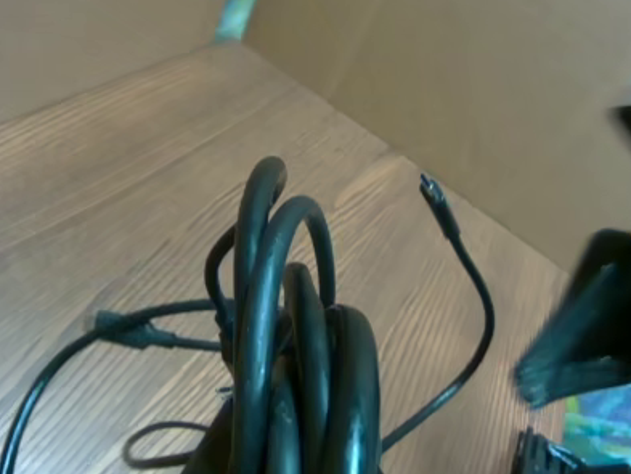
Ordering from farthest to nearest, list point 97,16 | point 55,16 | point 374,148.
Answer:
1. point 374,148
2. point 97,16
3. point 55,16

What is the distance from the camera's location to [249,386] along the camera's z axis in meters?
0.073

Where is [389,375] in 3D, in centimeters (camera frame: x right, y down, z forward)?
(8.8, 16.7, 63.4)

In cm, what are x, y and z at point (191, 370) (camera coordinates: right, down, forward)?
(-12.7, 13.6, 52.9)

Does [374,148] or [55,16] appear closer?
[55,16]

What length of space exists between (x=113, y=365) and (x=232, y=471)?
477 mm

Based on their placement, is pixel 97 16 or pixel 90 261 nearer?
pixel 90 261

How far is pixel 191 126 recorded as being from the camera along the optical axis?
787mm

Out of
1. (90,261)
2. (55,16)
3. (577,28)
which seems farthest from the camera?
(577,28)

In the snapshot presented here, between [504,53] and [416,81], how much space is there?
14.8cm

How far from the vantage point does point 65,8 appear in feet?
2.007

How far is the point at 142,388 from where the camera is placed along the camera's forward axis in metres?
0.494

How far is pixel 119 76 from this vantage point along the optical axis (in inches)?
31.10

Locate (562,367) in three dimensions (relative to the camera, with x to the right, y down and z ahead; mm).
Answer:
(96, 51, 207)

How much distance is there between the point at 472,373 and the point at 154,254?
1.430 feet

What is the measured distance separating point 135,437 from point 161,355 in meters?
0.086

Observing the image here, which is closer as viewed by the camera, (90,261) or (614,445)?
(90,261)

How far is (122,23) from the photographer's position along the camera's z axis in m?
0.719

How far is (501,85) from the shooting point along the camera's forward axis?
2.818 feet

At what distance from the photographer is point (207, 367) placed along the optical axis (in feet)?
1.762

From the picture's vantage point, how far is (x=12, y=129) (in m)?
0.632

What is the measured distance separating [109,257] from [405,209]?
0.491 metres

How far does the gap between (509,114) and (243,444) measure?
900 millimetres
